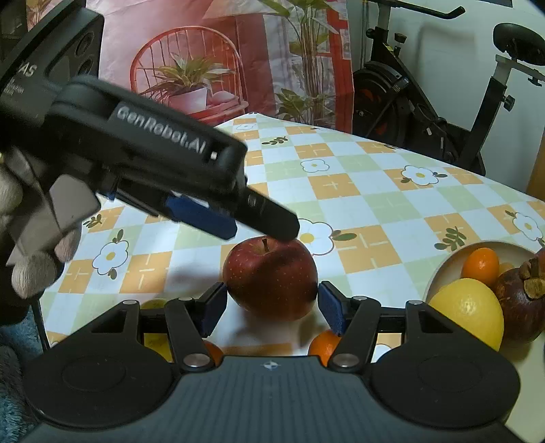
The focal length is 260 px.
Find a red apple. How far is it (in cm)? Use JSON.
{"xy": [269, 276], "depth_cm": 12.0}
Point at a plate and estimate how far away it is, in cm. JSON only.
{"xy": [447, 271], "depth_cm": 16.1}
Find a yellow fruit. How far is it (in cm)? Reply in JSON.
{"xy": [468, 302], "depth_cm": 10.6}
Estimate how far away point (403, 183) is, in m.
0.287
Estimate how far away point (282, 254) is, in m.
0.125
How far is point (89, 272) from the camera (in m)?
0.238
